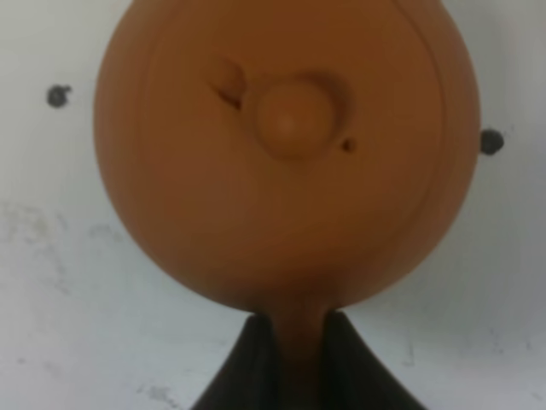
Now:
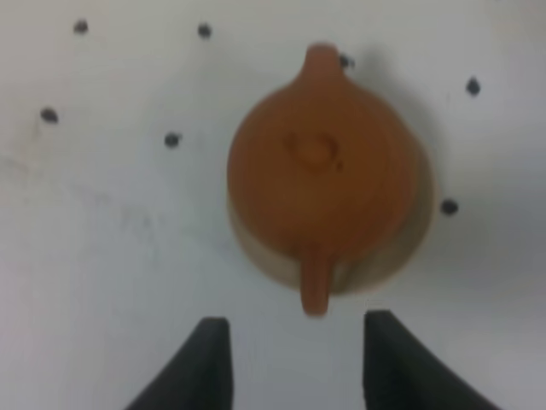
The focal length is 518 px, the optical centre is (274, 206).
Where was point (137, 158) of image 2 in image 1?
[10, 132]
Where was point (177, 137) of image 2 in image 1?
[63, 92]
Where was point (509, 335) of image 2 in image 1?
out of view
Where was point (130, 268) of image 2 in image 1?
[28, 296]
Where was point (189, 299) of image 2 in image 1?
[117, 331]
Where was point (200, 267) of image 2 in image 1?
[126, 283]
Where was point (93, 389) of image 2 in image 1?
out of view
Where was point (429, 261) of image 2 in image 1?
[467, 230]
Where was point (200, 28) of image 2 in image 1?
out of view
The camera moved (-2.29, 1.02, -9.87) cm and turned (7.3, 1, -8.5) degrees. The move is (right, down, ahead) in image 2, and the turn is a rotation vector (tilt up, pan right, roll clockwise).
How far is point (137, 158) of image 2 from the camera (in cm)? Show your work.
Same point in image 1: (10, 132)
Lens distortion: small
With the camera's turn undone = (10, 132) rotated by (-7.3, -1, 8.5) degrees = (11, 159)
Parallax in x = 11 - 137 = -126 px
Pixels from centre = 11 - 274 = -263 px
Depth = (focal length · move right - pixels from centre · move ahead) / parallax = (518 · (-2.29) - (-263) · (-9.87)) / (-126) = (-1186.22 - 2595.81) / (-126) = -3782.03 / (-126) = 30.0 cm
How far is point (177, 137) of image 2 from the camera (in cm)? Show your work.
Same point in image 1: (63, 92)
Lens distortion: small
With the camera's turn undone = (63, 92) rotated by (-7.3, -1, 8.5) degrees = (72, 129)
Parallax in x = 72 - 177 = -105 px
Pixels from centre = 72 - 274 = -202 px
Depth = (focal length · move right - pixels from centre · move ahead) / parallax = (518 · (-2.29) - (-202) · (-9.87)) / (-105) = (-1186.22 - 1993.74) / (-105) = -3179.96 / (-105) = 30.3 cm
